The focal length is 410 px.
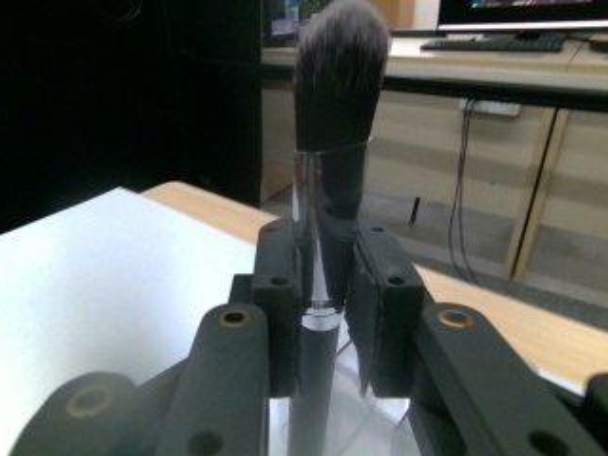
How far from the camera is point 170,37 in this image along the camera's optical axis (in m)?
1.403

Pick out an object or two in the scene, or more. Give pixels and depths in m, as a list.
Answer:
- brush [331, 179]: 0.080 m

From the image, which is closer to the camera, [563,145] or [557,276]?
[563,145]

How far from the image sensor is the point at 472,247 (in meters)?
1.689

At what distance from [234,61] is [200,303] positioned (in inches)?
45.01

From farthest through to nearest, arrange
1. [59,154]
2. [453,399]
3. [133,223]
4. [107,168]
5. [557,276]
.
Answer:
[557,276] → [107,168] → [59,154] → [133,223] → [453,399]

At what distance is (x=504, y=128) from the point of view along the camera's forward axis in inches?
50.33

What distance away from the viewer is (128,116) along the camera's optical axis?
1372 mm

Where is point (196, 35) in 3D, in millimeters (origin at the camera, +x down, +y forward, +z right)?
(-662, 1394, -370)

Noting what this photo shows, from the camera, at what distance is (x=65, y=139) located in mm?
1179

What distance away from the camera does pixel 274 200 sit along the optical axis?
6.982 feet

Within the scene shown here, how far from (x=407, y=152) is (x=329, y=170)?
1.476 meters

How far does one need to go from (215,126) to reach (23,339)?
121.4 cm

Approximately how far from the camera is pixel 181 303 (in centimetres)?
40.4

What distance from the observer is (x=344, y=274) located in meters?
0.089

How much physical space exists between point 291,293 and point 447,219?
192.8 centimetres

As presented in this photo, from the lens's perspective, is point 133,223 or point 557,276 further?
point 557,276

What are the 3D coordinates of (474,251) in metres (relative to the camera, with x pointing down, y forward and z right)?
(0.094, 1.669, 0.673)
